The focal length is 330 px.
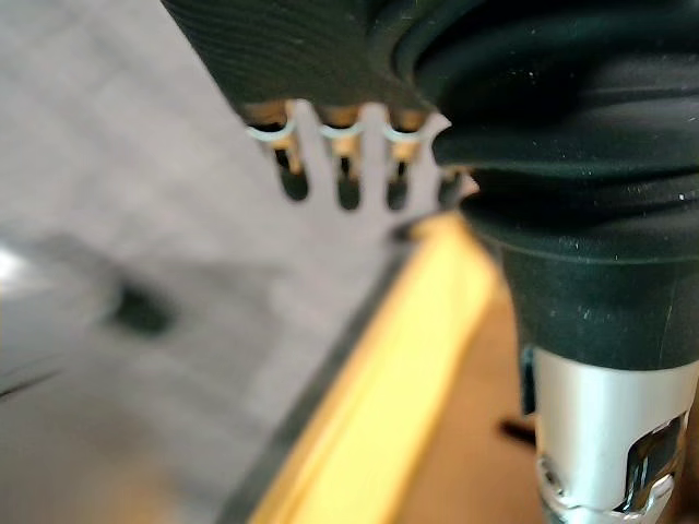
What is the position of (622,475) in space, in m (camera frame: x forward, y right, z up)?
(0.088, 0.070, -0.055)

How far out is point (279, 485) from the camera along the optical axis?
43.0 centimetres

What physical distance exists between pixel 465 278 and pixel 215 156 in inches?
18.32

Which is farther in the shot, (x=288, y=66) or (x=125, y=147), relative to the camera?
(x=125, y=147)

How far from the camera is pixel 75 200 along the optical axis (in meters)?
0.456

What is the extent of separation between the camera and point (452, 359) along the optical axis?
541mm

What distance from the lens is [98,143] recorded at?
46.9 cm

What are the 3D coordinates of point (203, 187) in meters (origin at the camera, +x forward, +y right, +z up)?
(0.535, -0.255, 0.135)

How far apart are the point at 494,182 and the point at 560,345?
4.2 cm

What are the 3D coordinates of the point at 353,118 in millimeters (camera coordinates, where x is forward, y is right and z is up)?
(131, -3, 60)

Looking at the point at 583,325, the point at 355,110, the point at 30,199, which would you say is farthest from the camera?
the point at 30,199

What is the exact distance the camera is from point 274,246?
0.591 metres

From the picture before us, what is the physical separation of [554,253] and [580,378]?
0.034 metres

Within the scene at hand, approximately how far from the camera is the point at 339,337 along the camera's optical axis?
0.654 metres

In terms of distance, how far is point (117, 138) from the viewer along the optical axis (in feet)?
1.574

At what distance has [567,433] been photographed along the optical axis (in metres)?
0.090

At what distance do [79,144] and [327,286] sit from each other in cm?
42.8

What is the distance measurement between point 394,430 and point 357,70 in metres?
0.488

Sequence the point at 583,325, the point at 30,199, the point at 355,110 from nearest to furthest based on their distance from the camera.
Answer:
the point at 583,325 → the point at 355,110 → the point at 30,199

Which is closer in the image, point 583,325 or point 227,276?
point 583,325

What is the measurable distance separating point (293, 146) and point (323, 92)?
6.0 centimetres

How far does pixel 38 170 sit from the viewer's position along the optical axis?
1.433 ft

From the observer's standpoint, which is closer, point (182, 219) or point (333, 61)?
point (333, 61)
